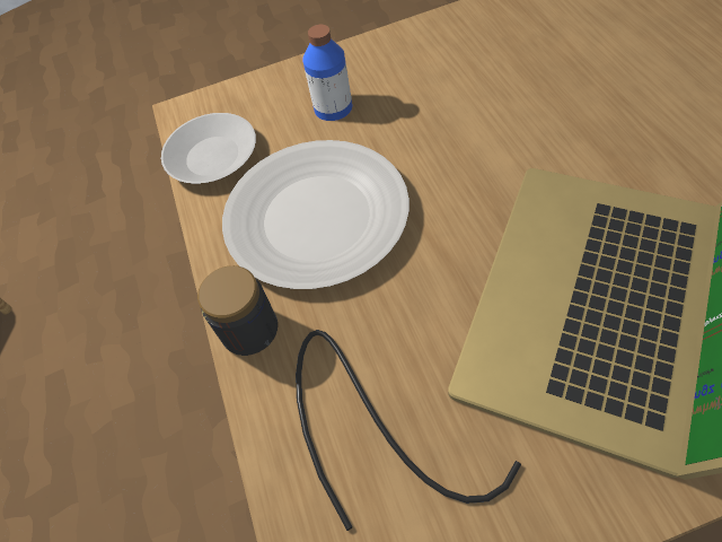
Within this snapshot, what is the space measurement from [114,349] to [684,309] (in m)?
1.32

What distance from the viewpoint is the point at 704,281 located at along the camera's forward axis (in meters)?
0.66

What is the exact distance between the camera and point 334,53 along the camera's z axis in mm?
803

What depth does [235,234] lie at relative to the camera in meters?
0.76

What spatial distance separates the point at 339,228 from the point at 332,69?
0.23 m

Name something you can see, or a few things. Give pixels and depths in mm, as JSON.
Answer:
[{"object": "plate", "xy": [315, 215], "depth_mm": 780}, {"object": "bottle", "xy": [327, 76], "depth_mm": 814}, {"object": "laptop", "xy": [658, 321], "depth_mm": 635}]

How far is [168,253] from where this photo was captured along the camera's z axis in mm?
1654

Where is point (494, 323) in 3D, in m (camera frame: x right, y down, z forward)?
(0.149, 0.059, 0.655)

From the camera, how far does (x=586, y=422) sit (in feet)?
1.92

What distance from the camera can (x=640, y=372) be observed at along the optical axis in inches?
23.92

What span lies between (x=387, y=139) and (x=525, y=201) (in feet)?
0.74

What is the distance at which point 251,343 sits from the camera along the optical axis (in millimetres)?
653

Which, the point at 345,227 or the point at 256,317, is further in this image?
the point at 345,227

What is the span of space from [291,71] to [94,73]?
1.56 metres

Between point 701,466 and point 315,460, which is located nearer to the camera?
point 701,466

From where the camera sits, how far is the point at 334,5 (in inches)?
87.77

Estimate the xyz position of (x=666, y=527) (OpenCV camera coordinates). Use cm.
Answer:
(27.7, 23.4, 53.8)
